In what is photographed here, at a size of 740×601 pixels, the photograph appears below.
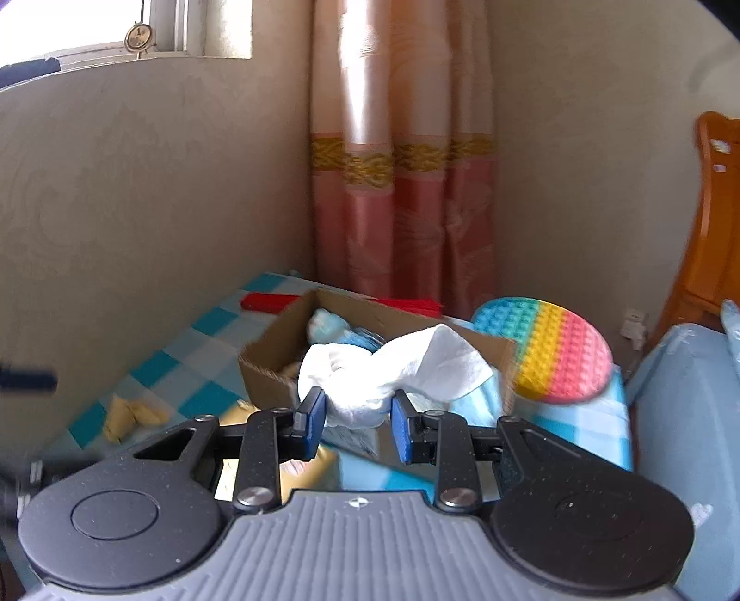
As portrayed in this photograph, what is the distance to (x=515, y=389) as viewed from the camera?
34.0 cm

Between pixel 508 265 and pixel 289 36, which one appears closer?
pixel 289 36

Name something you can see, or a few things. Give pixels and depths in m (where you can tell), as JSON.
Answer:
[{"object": "open cardboard box", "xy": [266, 365]}, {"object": "rainbow-coloured round pop-bubble mat", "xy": [546, 352], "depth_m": 0.376}, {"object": "crumpled white cloth", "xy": [393, 370], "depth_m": 0.130}]

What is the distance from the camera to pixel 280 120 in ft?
1.585

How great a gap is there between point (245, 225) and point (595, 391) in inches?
20.86

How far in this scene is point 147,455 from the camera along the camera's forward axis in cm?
6.9

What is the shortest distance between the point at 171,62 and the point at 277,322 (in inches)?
13.35

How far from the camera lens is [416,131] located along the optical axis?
485 mm

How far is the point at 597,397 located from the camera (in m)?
0.326

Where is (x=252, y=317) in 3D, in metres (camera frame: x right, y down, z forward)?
(-0.148, 0.000, 0.457)

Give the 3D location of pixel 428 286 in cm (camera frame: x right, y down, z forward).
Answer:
(13.1, -6.2, 65.8)

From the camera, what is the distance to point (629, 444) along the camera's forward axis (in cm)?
26.4

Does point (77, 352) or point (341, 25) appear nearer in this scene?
point (77, 352)

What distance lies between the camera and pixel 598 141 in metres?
0.695

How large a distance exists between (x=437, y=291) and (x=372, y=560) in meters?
0.659

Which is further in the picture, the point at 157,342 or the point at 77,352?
the point at 157,342

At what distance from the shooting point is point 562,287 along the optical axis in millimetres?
971

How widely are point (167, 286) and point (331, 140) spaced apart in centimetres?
35.9
